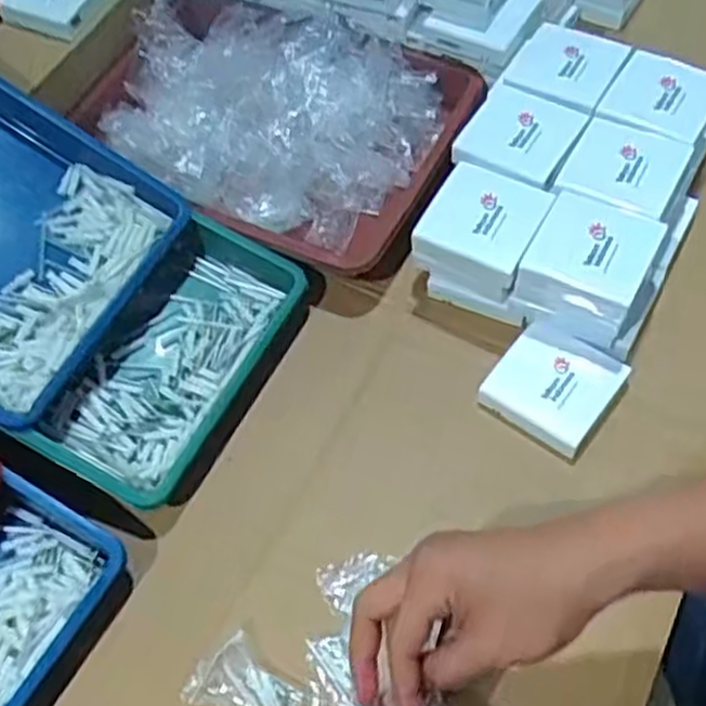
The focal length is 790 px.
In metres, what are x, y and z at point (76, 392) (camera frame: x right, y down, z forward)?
(-0.217, 0.031, 0.620)

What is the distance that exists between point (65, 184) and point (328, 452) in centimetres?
31.6

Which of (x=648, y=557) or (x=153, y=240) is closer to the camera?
(x=648, y=557)

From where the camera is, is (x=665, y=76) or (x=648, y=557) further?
(x=665, y=76)

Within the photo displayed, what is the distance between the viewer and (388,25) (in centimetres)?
73.5

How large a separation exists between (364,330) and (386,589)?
280 millimetres

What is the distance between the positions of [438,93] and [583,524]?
0.461 meters

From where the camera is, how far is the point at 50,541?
1.868 ft

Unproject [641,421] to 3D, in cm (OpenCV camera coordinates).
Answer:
(22.0, 5.2, 60.8)

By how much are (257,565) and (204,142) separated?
1.233 ft

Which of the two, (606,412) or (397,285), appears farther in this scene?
(397,285)

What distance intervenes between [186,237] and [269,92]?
158mm

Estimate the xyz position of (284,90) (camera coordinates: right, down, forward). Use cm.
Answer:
(-6.2, -23.8, 71.6)

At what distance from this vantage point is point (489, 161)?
0.642m

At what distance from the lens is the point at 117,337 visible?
64.2 centimetres

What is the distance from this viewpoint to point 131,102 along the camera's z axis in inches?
30.17

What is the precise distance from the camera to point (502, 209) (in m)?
0.614

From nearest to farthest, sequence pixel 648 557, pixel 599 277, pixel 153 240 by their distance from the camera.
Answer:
pixel 648 557 < pixel 599 277 < pixel 153 240

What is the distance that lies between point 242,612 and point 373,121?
1.457 ft

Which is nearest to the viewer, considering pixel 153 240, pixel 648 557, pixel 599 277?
pixel 648 557

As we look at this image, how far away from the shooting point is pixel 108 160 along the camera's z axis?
656 millimetres

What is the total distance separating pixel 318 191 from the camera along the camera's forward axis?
0.715m

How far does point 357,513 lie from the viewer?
26.35 inches
